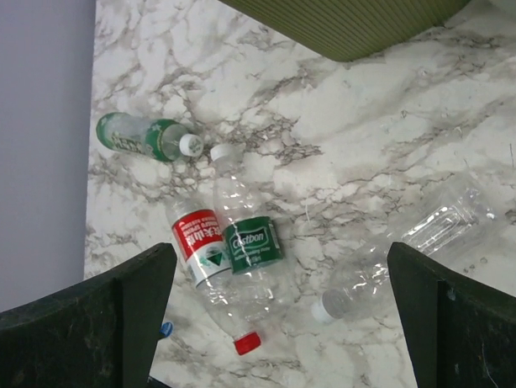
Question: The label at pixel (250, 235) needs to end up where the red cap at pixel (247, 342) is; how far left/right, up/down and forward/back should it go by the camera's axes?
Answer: left by 0.5 cm, down by 13.3 cm, forward by 1.5 cm

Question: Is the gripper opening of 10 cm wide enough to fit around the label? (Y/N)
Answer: Y

